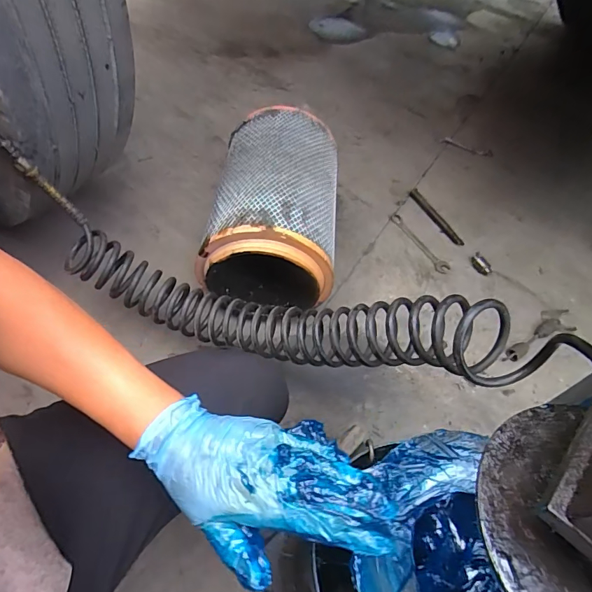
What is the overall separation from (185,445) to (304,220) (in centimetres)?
52.9

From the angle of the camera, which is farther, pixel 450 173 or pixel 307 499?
pixel 450 173

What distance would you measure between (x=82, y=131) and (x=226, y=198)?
10.54 inches

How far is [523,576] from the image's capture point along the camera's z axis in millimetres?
177

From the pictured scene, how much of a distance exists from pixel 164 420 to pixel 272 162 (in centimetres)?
63.2

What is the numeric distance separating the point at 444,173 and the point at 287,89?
67.2 centimetres

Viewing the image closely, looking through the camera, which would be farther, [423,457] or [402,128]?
[402,128]

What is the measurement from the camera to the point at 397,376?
0.889 m

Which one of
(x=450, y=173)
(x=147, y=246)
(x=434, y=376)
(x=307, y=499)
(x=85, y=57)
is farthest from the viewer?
(x=450, y=173)

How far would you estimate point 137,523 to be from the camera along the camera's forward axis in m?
0.437

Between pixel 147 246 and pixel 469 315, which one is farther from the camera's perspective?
pixel 147 246

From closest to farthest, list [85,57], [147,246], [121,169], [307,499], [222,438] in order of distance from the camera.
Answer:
[307,499], [222,438], [85,57], [147,246], [121,169]

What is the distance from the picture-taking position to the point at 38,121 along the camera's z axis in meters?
0.619

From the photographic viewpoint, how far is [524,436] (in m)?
0.212

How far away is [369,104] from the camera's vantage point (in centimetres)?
147.9

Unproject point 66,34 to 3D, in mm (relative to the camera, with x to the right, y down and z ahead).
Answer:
(-315, -359, 571)

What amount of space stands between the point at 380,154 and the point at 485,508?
1325mm

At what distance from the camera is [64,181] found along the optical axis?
2.506 ft

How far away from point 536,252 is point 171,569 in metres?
1.126

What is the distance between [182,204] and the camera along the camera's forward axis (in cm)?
113.4

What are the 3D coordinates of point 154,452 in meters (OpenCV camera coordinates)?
(-0.115, 0.127, 0.338)

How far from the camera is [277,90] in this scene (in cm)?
151.7

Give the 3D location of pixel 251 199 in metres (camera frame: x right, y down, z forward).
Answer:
(-0.084, -0.182, 0.789)
